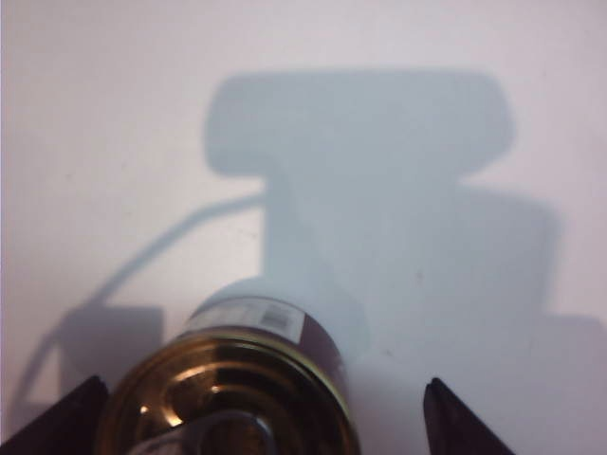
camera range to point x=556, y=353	127 mm
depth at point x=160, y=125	126 mm
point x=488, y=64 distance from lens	122 mm
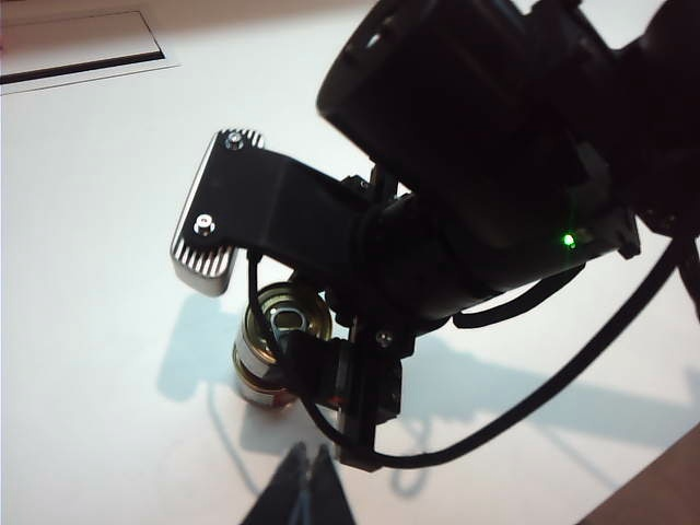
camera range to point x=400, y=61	138 mm
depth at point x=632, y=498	365 mm
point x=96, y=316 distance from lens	372 mm
